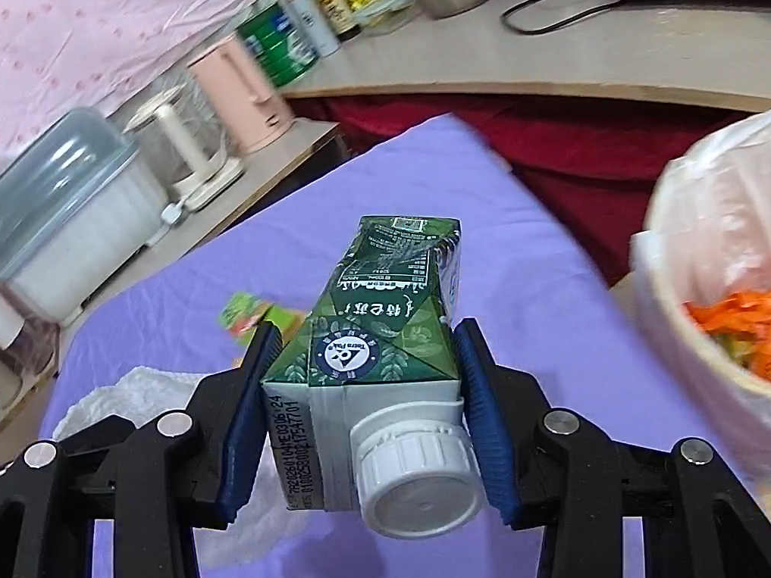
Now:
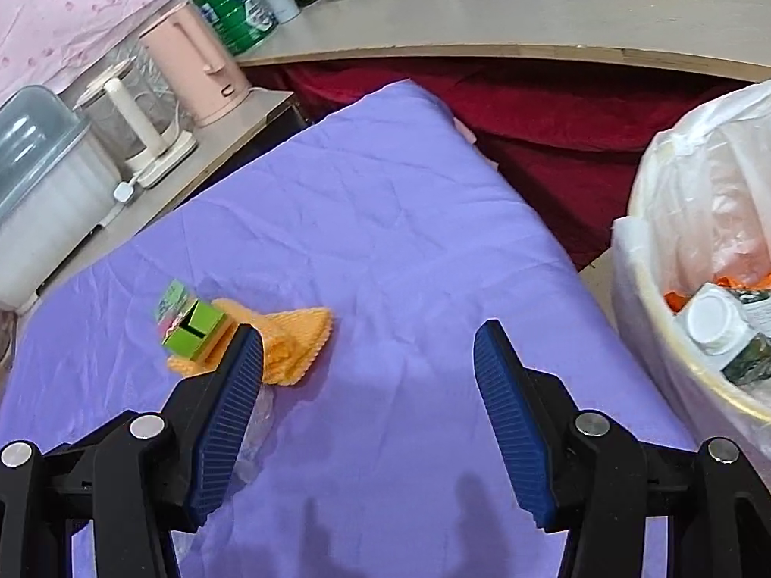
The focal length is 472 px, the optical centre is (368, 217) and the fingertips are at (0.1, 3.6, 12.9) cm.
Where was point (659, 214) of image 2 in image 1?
[674, 231]
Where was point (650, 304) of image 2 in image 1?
[667, 306]
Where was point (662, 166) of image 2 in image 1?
[676, 188]
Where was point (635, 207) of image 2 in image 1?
[651, 223]
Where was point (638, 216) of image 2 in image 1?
[654, 230]
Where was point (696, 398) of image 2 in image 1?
[708, 384]
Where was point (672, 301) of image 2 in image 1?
[688, 309]
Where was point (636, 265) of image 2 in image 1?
[653, 272]
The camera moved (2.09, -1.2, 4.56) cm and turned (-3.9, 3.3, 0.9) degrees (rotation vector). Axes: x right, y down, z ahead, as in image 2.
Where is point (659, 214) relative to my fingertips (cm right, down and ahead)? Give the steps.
Match in image 1: (674, 231)
Lens distortion: too large to triangulate
Depth ≈ 25.6 cm
Right of the camera ≈ 18.3 cm
Down from the camera ≈ -0.2 cm
Offset = (right, down, depth) - fingertips = (18.3, -0.2, 25.6) - (0.1, 3.6, 12.9) = (18.2, -3.8, 12.7) cm
If I closed now, would that point be between the fingertips? no
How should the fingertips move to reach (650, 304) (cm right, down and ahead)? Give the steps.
Match in image 1: (667, 306)
Lens distortion: noticeable, but triangulation still works here
Without the rotation = (667, 306) rotated by (3.9, -3.3, -0.9) degrees = (629, 266)
Disparity in y = 266 - 304 = -38 px
Pixels from centre = 266 - 217 = 49 px
Depth = (focal length * move down - pixels from centre * move ahead) / disparity = (472 * (-1.2) - 49 * 4.56) / (-38) = (-566.4 - 223.44) / (-38) = -789.84 / (-38) = 20.8 cm
Right of the camera ≈ 14.5 cm
Down from the camera ≈ 4.5 cm
Offset = (right, down, depth) - fingertips = (14.5, 4.5, 20.8) - (0.1, 3.6, 12.9) = (14.4, 0.9, 7.9) cm
If I closed now, would that point be between the fingertips? no
